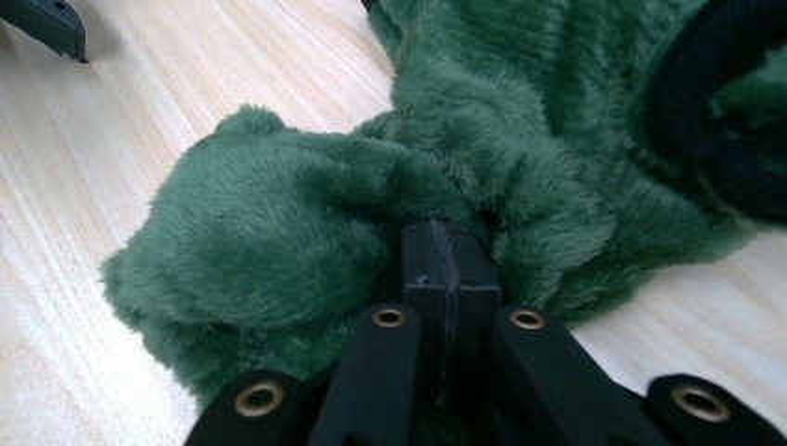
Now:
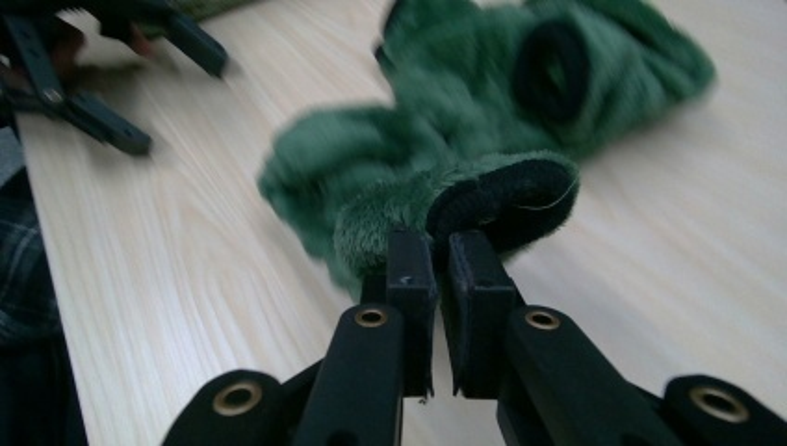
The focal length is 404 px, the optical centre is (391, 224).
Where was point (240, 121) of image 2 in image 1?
[119, 143]
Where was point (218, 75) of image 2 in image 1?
[79, 56]
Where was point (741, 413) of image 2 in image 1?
on the gripper
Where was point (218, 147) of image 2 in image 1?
[77, 198]
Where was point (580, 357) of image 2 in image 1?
on the gripper
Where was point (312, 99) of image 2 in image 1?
[245, 98]
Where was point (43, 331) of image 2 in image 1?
out of view
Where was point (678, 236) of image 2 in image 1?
out of view
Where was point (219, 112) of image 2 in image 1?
[84, 124]
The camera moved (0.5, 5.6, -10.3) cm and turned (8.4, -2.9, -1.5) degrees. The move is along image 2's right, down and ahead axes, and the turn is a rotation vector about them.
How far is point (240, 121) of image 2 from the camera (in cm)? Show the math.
Match in image 1: (119, 143)
Lens distortion: small
Without the rotation = (119, 143) rotated by (-8.4, 2.9, 1.5) degrees = (154, 198)
Disparity in x = 154 - 240 = -86 px
Pixels from centre = 154 - 391 = -237 px
Depth = (focal length * move right - pixels from centre * move ahead) / disparity = (404 * 0.5 - (-237) * (-10.3)) / (-86) = (202 - 2441.1) / (-86) = -2239.1 / (-86) = 26.0 cm
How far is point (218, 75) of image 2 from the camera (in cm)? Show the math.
Match in image 1: (79, 56)
Lens distortion: small
Without the rotation = (79, 56) rotated by (-8.4, 2.9, 1.5) degrees = (128, 119)
Disparity in x = 128 - 218 = -90 px
Pixels from centre = 128 - 391 = -263 px
Depth = (focal length * move right - pixels from centre * move ahead) / disparity = (404 * 0.5 - (-263) * (-10.3)) / (-90) = (202 - 2708.9) / (-90) = -2506.9 / (-90) = 27.9 cm
